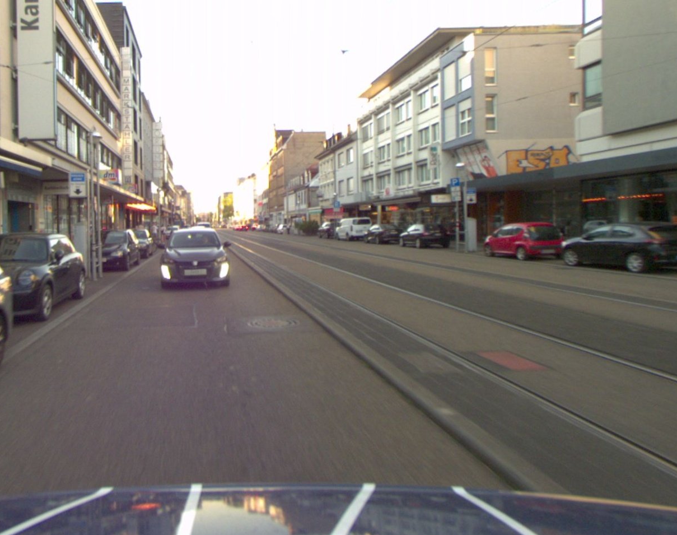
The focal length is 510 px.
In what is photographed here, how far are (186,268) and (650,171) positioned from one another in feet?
57.6

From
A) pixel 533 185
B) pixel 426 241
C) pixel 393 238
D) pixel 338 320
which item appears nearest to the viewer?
pixel 338 320

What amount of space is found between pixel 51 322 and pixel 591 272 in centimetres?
1643

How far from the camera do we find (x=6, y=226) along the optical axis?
14.5m

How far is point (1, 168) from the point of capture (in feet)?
35.0

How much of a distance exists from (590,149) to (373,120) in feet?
94.4

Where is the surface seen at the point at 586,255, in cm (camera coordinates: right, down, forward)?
(748, -50, 1935)

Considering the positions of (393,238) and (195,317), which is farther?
(393,238)

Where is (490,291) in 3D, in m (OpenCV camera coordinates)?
(3.01, 0.46, 12.45)

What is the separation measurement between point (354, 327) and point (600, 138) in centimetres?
2071

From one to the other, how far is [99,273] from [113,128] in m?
24.4

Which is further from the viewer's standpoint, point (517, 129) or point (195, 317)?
point (517, 129)

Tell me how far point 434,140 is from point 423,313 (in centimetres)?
3250

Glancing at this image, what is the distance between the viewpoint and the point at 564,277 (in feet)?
56.3

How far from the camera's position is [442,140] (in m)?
37.6

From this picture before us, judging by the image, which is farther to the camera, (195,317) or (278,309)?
(278,309)

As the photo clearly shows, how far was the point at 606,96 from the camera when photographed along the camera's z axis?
2395 cm

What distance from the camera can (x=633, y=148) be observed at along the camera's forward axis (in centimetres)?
2345

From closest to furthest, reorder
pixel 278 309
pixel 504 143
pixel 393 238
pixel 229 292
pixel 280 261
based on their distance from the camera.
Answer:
pixel 278 309 → pixel 229 292 → pixel 280 261 → pixel 504 143 → pixel 393 238

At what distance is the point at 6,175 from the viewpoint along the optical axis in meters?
13.1

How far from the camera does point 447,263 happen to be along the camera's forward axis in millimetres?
21206

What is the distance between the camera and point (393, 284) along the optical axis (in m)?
13.2

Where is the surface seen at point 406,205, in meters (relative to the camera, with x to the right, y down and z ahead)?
(4.73, -5.08, 43.89)
